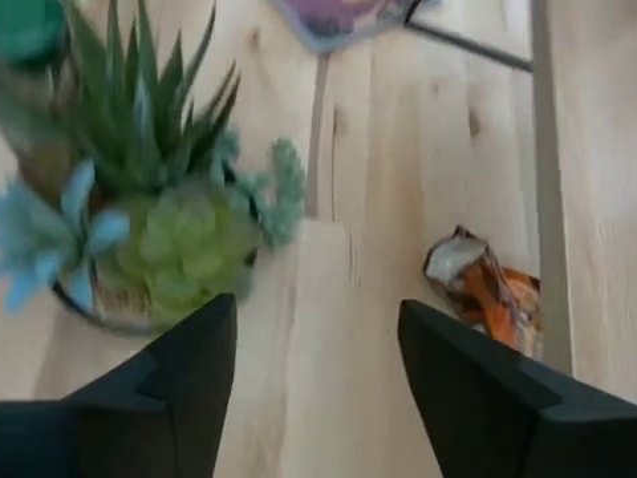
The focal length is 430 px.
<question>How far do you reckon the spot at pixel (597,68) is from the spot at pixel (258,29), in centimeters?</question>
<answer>As the crow flies, the spot at pixel (597,68) to the spot at pixel (258,29) is 23.3 cm.</answer>
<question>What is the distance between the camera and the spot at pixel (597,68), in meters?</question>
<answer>Seen from the camera, the spot at pixel (597,68) lies at a depth of 0.186 m.</answer>
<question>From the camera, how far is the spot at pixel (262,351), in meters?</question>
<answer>Relative to the camera, the spot at pixel (262,351) sits at a depth of 0.249 m.</answer>
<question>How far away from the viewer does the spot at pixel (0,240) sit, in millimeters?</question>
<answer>The depth of the spot at pixel (0,240) is 142 mm.</answer>
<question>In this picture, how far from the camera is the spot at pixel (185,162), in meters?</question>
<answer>The camera is separated from the spot at pixel (185,162) by 0.180 m.</answer>
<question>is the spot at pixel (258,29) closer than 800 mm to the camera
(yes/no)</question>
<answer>yes</answer>
